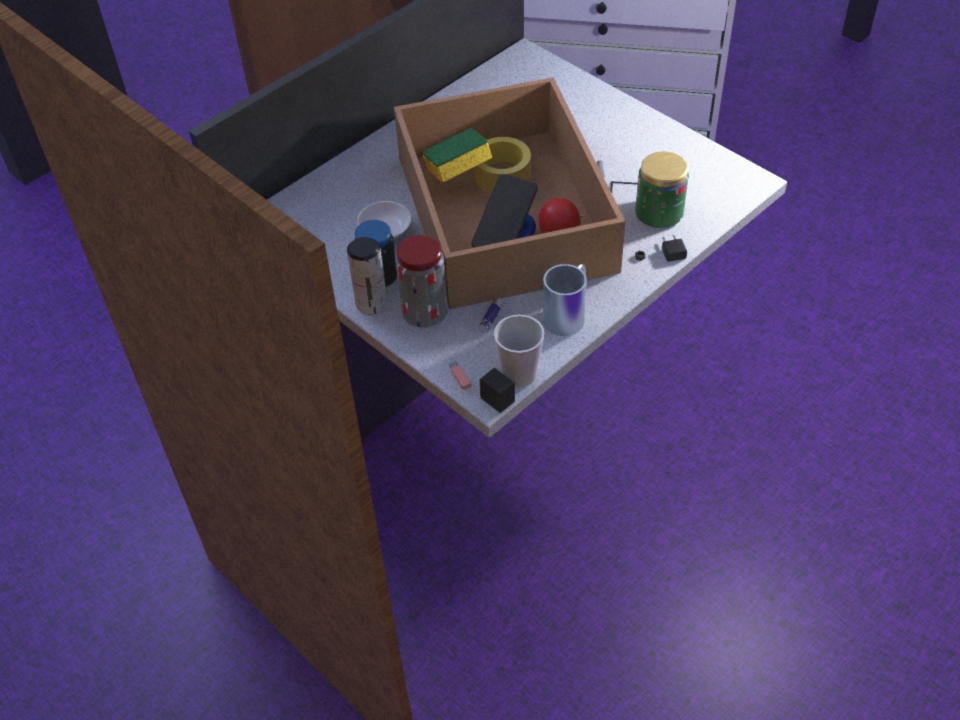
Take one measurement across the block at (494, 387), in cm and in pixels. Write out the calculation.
Actual span: about 6.3 cm
Endpoints: (481, 378), (513, 402)
Apparent span = sqrt((513 - 481)^2 + (402 - 378)^2) = 40 px
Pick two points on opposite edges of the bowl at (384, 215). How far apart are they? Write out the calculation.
Actual span: about 8.7 cm
Endpoints: (364, 208), (408, 225)
Apparent span = sqrt((408 - 364)^2 + (225 - 208)^2) = 47 px
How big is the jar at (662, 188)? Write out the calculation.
Actual span: about 13.2 cm
Endpoints: (658, 227), (666, 151)
Apparent span = sqrt((666 - 658)^2 + (227 - 151)^2) = 76 px
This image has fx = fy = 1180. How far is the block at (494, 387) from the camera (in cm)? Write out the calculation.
Distance = focal length * actual span / apparent span = 1180 * 6.3 / 40 = 185.8 cm
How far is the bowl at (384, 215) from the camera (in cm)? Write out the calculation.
Distance = focal length * actual span / apparent span = 1180 * 8.7 / 47 = 218.4 cm
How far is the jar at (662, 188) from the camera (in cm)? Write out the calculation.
Distance = focal length * actual span / apparent span = 1180 * 13.2 / 76 = 204.9 cm
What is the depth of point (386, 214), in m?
2.10
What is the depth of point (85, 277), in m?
3.25
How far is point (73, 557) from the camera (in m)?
2.67
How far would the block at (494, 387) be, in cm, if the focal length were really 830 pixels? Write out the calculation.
Distance = focal length * actual span / apparent span = 830 * 6.3 / 40 = 130.7 cm
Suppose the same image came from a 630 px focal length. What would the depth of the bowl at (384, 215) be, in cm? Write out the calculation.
Distance = focal length * actual span / apparent span = 630 * 8.7 / 47 = 116.6 cm
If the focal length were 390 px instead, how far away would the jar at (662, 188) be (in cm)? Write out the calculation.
Distance = focal length * actual span / apparent span = 390 * 13.2 / 76 = 67.7 cm
